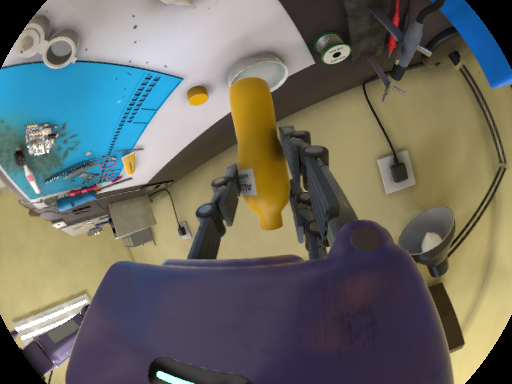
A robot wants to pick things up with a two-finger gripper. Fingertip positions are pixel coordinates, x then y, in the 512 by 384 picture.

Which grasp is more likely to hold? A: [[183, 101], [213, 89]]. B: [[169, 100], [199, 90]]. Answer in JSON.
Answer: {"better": "A", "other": "finger_hits_object"}

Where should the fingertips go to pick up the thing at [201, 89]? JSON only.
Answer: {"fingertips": [[179, 99], [214, 87]]}

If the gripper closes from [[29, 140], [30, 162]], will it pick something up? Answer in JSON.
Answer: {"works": false, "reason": "slips"}

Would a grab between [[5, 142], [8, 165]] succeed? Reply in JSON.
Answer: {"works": false, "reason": "misses"}

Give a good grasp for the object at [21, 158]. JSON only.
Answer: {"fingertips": [[9, 154], [32, 152]]}

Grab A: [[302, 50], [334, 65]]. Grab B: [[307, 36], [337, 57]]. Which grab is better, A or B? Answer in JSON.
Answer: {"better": "B", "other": "slips"}

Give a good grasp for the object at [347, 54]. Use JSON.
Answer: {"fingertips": [[309, 54], [349, 39]]}

